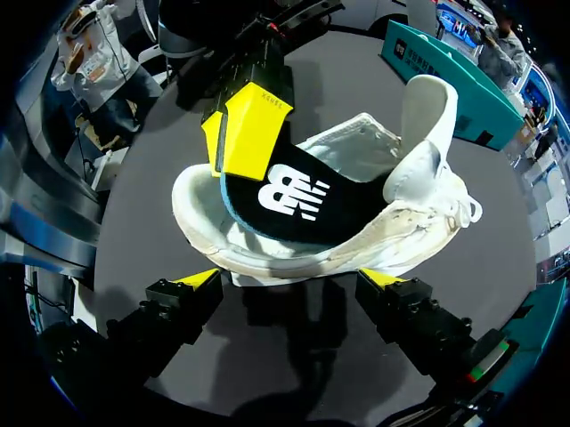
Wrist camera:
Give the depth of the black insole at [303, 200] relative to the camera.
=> About 107 millimeters.
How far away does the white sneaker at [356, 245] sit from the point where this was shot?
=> About 91 millimeters.
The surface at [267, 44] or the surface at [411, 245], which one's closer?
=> The surface at [267, 44].
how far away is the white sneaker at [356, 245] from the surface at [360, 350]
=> About 142 millimeters.
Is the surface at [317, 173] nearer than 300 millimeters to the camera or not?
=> Yep.
